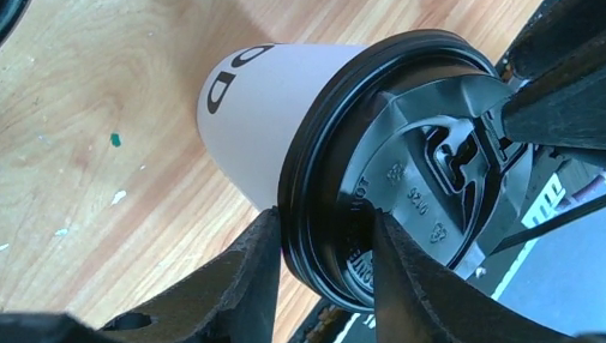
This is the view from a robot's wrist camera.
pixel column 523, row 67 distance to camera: 14.3cm
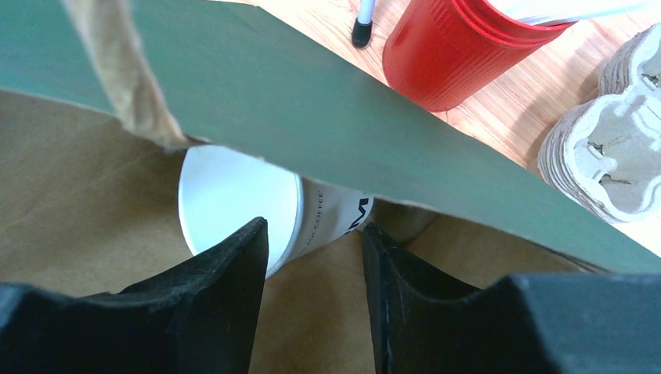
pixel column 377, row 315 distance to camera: 10.3cm
